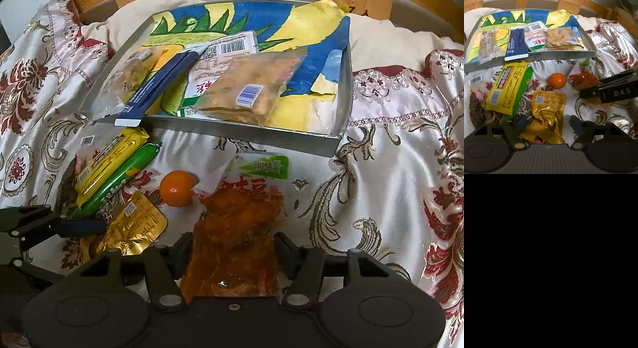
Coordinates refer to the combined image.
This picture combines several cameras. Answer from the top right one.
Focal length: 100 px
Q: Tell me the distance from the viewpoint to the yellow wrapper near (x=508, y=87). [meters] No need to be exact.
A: 0.15 meters.
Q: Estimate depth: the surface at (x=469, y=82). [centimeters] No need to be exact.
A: 16 centimeters.
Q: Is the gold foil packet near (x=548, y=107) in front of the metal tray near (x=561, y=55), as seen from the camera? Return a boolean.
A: True
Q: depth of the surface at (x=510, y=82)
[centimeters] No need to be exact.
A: 16 centimeters.
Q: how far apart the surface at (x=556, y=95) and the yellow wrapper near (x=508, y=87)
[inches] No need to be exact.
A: 3 inches.
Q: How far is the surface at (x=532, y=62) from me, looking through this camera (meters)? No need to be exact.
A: 0.22 meters.
